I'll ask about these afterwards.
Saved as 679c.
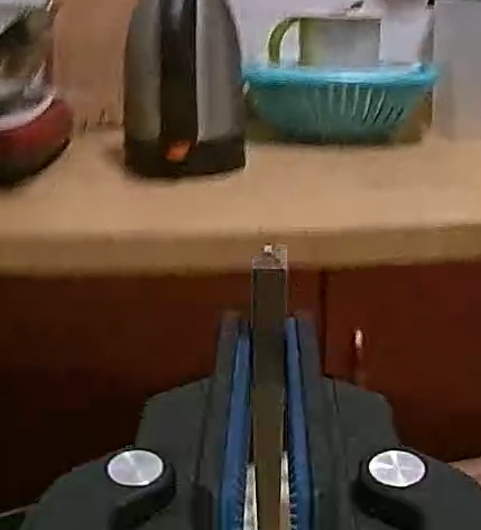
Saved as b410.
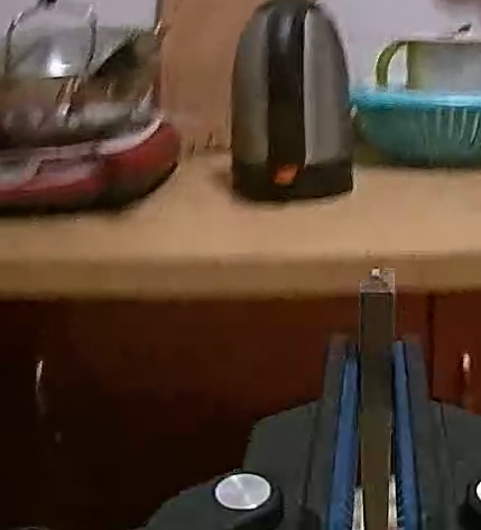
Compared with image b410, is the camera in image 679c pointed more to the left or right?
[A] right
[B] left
[A]
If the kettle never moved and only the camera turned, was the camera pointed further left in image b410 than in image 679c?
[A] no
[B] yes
[B]
